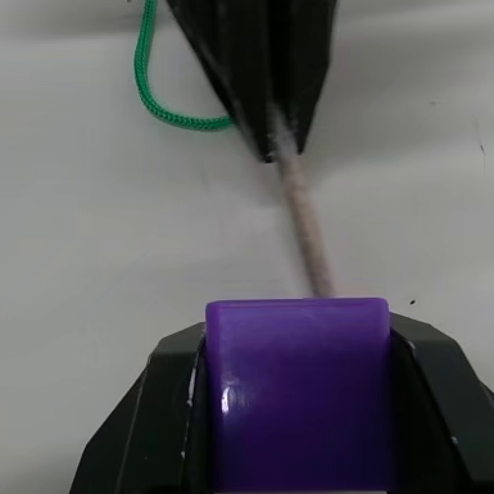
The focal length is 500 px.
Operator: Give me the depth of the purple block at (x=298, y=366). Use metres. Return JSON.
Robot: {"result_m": 0.076}
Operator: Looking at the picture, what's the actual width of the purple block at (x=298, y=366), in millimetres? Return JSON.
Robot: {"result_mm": 27}
